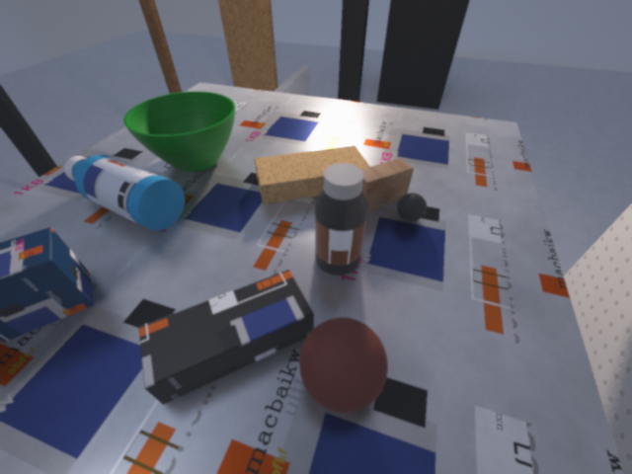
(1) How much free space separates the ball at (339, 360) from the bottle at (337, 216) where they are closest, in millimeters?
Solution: 64mm
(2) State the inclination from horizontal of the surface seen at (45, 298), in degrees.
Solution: 90°
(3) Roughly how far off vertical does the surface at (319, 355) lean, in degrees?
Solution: 54°
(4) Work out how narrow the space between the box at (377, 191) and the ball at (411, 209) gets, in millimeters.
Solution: 13mm
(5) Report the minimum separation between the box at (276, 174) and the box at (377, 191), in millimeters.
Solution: 13mm
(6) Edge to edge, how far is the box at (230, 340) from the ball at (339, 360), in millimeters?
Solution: 11mm
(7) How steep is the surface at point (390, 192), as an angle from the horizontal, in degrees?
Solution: 90°
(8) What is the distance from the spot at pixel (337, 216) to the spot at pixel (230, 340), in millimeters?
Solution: 116mm
